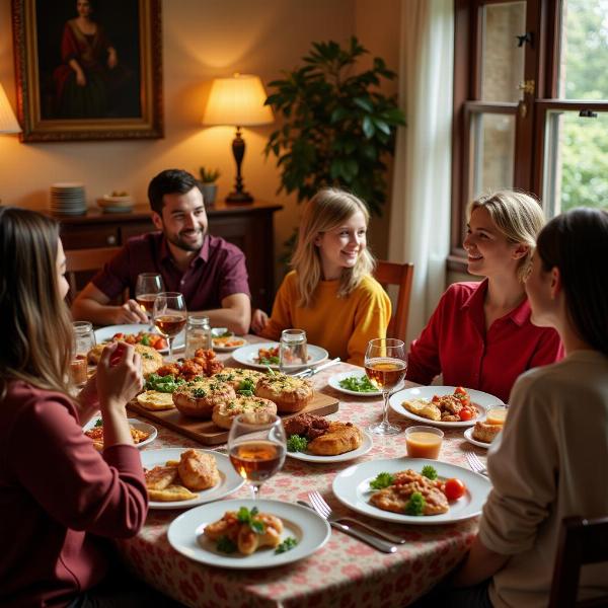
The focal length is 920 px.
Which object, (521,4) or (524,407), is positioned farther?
(521,4)

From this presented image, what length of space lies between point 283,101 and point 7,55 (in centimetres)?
139

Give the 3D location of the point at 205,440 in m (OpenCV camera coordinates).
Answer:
(-0.23, 0.31, 2.11)

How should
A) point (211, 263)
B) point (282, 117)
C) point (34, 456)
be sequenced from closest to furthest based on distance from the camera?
point (34, 456) → point (211, 263) → point (282, 117)

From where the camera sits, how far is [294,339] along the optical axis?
2.50 metres

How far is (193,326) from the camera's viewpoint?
273 centimetres

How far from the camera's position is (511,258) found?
8.59 ft

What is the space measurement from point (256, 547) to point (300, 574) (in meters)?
0.10

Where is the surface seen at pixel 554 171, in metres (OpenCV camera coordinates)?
(1.20, -0.63, 4.42)

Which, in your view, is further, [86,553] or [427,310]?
[427,310]

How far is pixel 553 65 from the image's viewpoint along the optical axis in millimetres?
4316

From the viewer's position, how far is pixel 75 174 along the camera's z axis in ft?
16.1

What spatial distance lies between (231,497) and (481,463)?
55cm

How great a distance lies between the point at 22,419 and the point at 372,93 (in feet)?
12.0

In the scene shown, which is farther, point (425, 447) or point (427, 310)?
point (427, 310)

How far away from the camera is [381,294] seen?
10.4 ft

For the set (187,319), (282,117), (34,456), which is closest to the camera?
(34,456)

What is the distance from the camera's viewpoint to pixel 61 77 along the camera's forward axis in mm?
4734

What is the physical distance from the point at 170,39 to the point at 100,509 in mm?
3906

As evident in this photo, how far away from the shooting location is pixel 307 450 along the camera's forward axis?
6.65 ft

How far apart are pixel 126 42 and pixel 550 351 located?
3200 millimetres

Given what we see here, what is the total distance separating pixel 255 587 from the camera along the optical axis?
1.50 meters

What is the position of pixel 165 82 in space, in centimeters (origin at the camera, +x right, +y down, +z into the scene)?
(-76, -121, 506)
